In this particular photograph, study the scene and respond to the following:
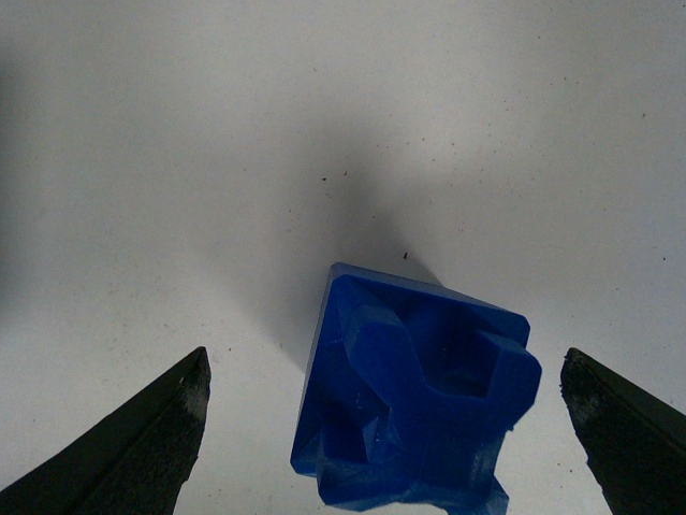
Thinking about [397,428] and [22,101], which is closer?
[397,428]

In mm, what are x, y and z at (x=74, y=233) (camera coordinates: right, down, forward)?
(-94, -8, 149)

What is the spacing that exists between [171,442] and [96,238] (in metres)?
0.097

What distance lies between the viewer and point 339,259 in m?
0.152

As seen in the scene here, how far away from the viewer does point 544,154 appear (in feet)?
0.504

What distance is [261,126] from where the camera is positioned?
5.91 inches

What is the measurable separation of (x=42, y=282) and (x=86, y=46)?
8.3 centimetres

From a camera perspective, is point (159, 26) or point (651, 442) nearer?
point (651, 442)

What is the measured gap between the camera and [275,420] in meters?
0.153

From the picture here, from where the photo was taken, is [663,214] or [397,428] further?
[663,214]

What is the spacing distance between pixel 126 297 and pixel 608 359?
176 mm

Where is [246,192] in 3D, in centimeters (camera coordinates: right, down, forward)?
(-3.4, -2.3, 15.0)

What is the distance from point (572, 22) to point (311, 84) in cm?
9.7

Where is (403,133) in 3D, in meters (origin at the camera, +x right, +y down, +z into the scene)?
(0.021, -0.044, 0.152)

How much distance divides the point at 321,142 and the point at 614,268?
0.116 m

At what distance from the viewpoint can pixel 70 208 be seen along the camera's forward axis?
14.8cm

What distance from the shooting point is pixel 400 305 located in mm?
90

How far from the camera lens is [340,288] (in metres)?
0.090

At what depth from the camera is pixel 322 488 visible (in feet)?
0.241

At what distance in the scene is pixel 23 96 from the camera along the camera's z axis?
14.7 centimetres

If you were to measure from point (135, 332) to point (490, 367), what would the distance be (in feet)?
0.411
